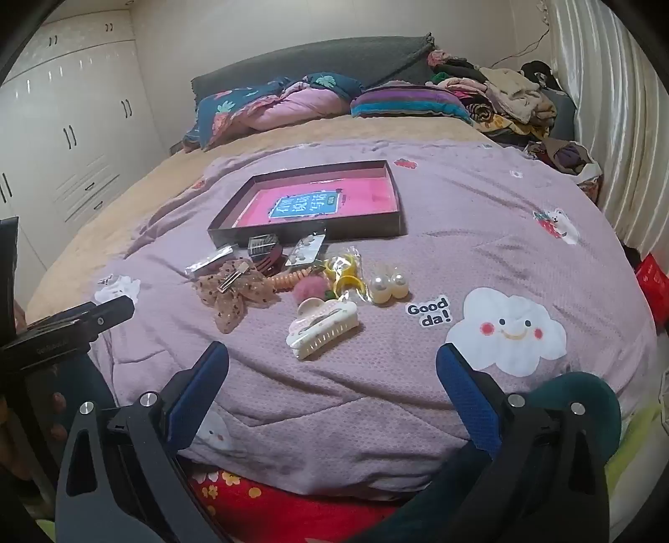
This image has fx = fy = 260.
<question>How far does pixel column 269, row 381 lie from the point of view of this shot?</question>
<answer>231 mm</answer>
<question>How far does pixel column 163, row 338 lie from the point of view of this shot?</question>
<answer>271 mm</answer>
<question>How far does pixel column 343, row 97 lie from the point of view of this shot?</question>
<answer>1185 mm</answer>
